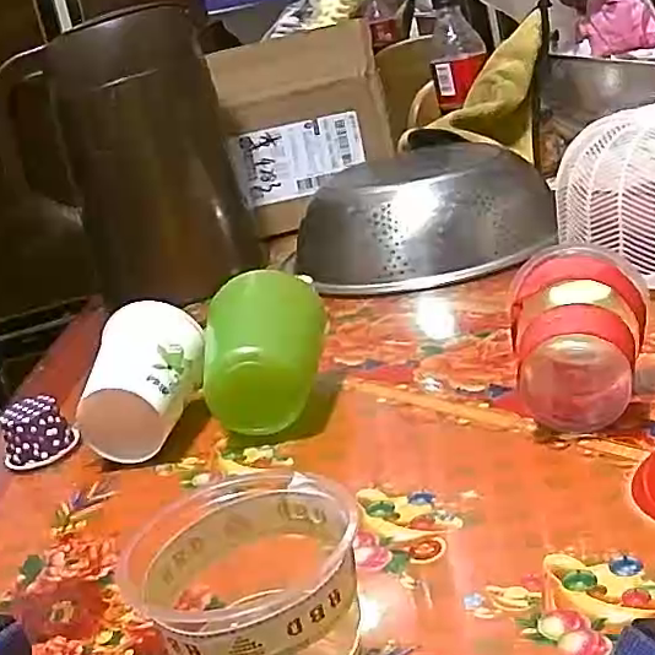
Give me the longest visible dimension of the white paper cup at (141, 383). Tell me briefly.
I make the white paper cup at (141, 383) about 99mm.
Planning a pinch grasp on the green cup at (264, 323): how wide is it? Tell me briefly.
The green cup at (264, 323): about 62mm.
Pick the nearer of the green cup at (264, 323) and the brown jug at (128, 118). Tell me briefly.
That's the green cup.
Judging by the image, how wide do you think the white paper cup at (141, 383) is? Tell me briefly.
Probably around 59mm.
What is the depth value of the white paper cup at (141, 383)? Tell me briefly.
Roughly 484mm from the viewpoint.
